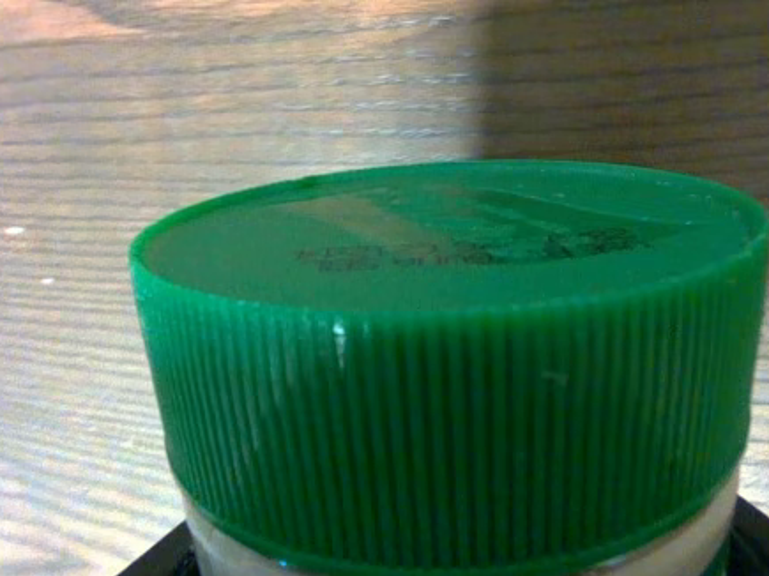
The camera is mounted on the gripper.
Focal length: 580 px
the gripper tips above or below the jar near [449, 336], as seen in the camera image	Below.
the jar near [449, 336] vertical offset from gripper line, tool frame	Up: 4.8 cm.
